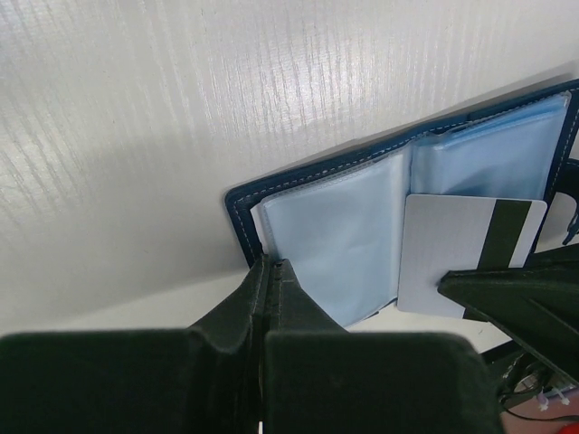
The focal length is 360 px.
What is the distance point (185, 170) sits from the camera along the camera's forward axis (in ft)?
0.389

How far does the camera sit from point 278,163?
0.423 ft

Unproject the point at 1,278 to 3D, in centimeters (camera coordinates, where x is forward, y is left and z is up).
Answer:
(11.8, 9.8, -1.9)

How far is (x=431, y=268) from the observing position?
7.03 inches

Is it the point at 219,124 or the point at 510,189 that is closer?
the point at 219,124

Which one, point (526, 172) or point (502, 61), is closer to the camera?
point (502, 61)

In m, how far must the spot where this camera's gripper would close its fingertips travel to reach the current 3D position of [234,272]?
0.018

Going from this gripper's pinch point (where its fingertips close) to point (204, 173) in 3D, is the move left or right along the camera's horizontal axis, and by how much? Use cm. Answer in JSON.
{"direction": "left", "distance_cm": 2.3}

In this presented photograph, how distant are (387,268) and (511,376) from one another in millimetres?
264

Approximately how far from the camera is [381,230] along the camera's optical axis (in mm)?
159

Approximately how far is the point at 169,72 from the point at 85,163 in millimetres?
38

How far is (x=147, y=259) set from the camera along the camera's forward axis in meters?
0.133

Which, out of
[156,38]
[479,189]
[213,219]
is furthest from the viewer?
[479,189]

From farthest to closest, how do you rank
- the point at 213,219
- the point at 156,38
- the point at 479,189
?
the point at 479,189
the point at 213,219
the point at 156,38

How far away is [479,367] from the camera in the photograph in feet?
0.106

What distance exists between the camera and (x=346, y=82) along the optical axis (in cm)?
12.0

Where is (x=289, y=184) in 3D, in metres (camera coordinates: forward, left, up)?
(0.132, 0.001, 0.014)

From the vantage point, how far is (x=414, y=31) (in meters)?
0.118

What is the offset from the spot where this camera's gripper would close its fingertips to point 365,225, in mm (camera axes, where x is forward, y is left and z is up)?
(5, -38, 17)

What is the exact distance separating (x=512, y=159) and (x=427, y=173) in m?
0.040

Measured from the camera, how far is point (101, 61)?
0.094m

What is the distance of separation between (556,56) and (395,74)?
7.7cm

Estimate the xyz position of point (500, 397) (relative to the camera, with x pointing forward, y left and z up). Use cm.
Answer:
(36.3, -21.7, -18.3)

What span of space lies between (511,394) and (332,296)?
31.0 centimetres

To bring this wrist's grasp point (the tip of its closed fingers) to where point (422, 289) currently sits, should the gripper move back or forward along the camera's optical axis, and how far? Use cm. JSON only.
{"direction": "forward", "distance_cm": 4.0}

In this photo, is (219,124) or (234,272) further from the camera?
(234,272)

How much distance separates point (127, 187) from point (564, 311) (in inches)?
7.43
